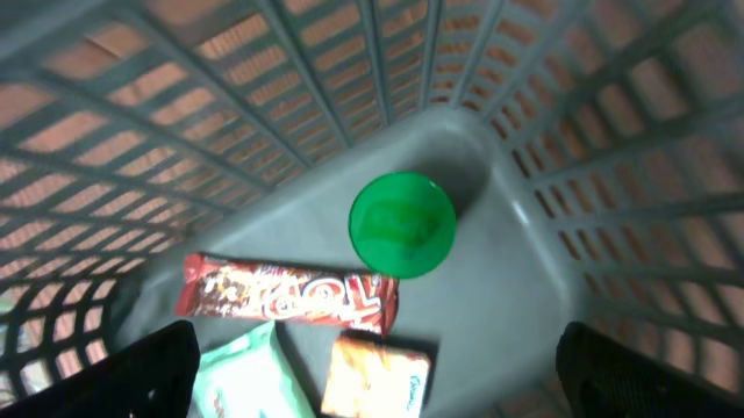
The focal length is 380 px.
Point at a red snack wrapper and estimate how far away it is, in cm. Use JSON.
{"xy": [234, 289], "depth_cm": 30.7}
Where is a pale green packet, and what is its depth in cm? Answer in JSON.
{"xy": [247, 388], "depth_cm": 29.5}
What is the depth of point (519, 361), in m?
0.296
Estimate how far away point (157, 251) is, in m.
0.305
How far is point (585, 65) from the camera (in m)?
0.154
